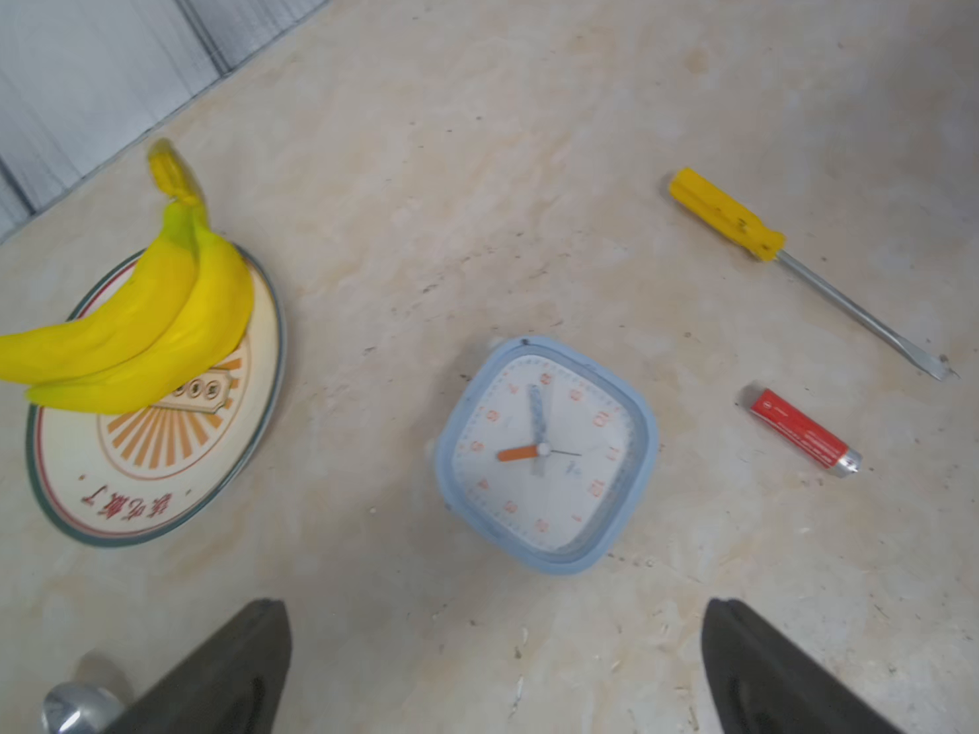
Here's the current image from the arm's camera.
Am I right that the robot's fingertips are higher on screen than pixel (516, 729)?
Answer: yes
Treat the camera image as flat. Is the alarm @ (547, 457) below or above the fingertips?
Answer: above
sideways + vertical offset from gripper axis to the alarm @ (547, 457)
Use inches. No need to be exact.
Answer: right: 1, then down: 2
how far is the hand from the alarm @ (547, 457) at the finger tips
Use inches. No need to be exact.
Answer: 5
